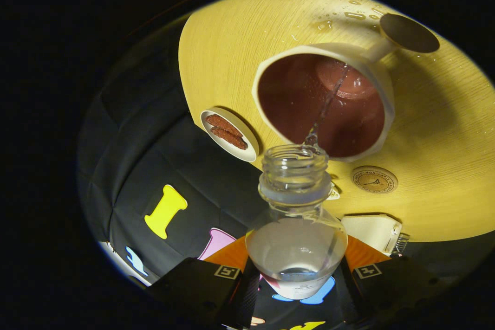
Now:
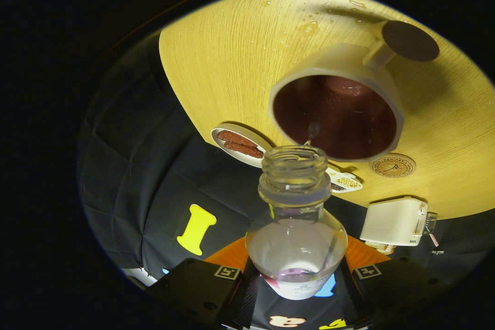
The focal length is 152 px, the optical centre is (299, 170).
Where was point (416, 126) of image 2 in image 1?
[406, 142]
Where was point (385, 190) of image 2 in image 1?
[362, 204]
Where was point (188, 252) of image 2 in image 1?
[153, 234]
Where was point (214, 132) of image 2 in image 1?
[204, 114]
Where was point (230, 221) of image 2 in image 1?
[201, 208]
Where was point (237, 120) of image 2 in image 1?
[229, 106]
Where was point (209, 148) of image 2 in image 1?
[196, 130]
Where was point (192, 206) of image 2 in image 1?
[166, 186]
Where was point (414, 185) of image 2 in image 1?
[392, 204]
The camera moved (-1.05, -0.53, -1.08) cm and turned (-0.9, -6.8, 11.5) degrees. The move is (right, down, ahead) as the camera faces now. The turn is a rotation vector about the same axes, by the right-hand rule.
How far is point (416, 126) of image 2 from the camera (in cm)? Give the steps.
In image 1: (406, 142)
Lens distortion: too large to triangulate
Estimated depth ≈ 16.2 cm
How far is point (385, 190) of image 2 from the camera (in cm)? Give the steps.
In image 1: (362, 204)
Lens distortion: too large to triangulate
Estimated depth ≈ 38.0 cm
